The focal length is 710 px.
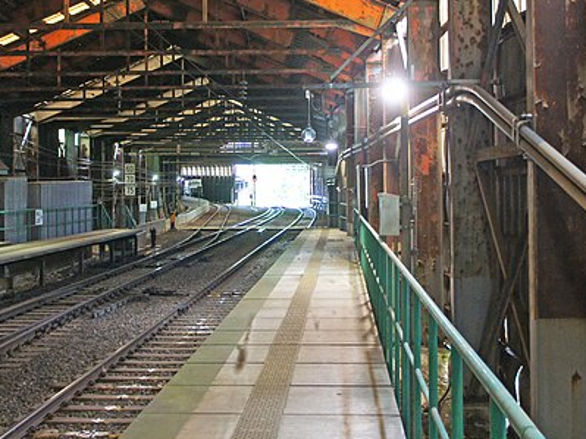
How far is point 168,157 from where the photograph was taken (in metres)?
52.5

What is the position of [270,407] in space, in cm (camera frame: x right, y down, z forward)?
(-19, 163, 644)

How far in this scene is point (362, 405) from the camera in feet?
20.8

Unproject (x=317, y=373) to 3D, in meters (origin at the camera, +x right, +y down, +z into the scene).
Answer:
(0.26, 1.57, 7.50)

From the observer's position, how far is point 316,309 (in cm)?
1155

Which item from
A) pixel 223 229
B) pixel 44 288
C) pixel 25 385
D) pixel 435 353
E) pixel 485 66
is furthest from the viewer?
pixel 223 229

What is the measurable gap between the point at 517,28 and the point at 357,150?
49.4ft

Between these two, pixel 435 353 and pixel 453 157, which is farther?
pixel 453 157

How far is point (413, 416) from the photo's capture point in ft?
17.2

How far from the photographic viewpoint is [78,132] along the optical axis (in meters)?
35.7

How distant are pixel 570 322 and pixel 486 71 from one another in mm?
3351

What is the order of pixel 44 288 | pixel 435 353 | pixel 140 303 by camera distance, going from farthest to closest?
1. pixel 44 288
2. pixel 140 303
3. pixel 435 353

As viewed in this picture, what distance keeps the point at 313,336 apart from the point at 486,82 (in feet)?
12.8

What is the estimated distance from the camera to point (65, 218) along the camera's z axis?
2633cm

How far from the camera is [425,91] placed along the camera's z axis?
1103cm

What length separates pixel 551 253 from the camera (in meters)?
5.83

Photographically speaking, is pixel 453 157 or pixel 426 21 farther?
pixel 426 21

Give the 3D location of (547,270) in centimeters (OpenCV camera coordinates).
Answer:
(208, 41, 582)

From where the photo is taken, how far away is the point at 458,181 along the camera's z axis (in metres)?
8.36

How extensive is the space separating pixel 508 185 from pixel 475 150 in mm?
700

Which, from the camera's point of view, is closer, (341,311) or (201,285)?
(341,311)

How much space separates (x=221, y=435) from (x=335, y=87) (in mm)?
6316

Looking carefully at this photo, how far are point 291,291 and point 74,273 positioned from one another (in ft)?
37.4
